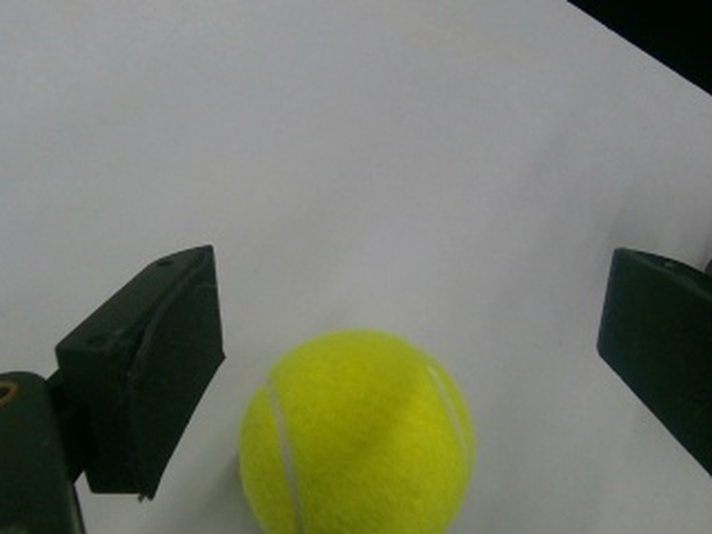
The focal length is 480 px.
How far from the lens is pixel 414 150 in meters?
0.25

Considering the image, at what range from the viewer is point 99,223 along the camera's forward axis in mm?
187

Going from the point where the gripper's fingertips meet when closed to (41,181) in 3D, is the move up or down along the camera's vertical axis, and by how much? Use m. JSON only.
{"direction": "up", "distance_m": 0.035}

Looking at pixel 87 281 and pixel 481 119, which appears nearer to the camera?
pixel 87 281

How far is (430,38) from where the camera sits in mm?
293

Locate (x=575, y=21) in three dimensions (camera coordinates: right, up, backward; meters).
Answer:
(0.159, 0.178, -0.345)

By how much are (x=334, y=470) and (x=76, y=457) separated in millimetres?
61

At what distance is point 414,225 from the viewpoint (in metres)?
0.23

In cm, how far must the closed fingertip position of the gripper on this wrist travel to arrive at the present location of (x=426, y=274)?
10.7

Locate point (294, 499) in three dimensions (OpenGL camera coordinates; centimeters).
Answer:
(-1.5, -5.6, -11.6)

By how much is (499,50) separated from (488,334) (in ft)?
0.65

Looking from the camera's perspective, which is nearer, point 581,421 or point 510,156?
point 581,421

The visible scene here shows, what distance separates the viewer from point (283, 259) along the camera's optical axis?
0.20 m

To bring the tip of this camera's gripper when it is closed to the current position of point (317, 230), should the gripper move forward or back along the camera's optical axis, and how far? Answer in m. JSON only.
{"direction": "forward", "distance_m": 0.100}

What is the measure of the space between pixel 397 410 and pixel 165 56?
0.674ft

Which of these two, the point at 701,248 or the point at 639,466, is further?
the point at 701,248

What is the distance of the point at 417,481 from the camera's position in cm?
11.3

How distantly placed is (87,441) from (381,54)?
0.26 meters

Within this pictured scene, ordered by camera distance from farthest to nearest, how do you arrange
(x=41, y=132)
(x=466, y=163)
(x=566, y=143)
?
(x=566, y=143)
(x=466, y=163)
(x=41, y=132)

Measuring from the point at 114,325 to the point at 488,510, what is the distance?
0.518 ft

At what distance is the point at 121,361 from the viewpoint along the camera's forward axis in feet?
0.22

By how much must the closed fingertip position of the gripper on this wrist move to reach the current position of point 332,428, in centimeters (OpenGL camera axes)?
(-1.7, -3.6, -0.3)

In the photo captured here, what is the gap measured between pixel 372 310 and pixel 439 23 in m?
0.20

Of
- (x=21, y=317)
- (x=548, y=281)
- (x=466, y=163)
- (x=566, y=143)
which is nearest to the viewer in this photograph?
(x=21, y=317)

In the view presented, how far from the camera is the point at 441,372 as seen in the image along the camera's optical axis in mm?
135

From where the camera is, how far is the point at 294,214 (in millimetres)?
213

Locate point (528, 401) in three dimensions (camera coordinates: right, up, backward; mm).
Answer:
(72, -57, -201)
